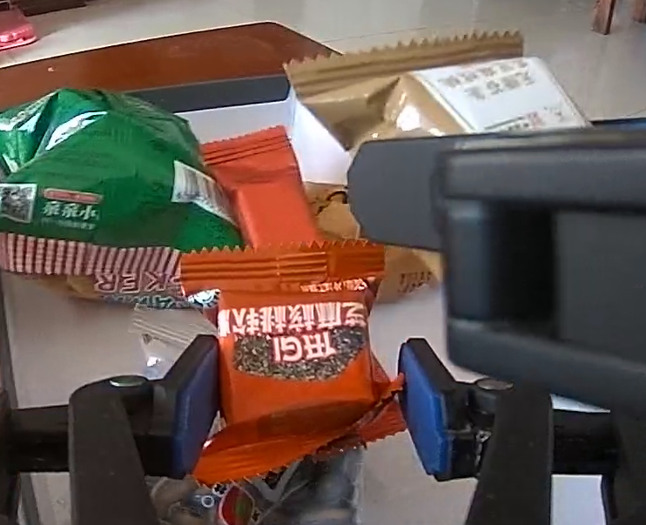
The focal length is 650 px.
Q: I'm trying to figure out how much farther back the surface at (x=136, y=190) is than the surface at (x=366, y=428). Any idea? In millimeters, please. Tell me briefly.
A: Close to 60 mm.
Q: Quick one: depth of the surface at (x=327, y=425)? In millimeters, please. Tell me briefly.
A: Around 142 mm.
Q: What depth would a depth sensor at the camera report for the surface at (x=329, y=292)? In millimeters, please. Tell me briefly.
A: About 153 mm.
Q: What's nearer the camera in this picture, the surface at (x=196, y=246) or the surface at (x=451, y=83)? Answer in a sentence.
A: The nearer one is the surface at (x=451, y=83).
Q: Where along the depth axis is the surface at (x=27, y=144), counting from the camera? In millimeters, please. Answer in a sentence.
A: It's about 231 mm away.
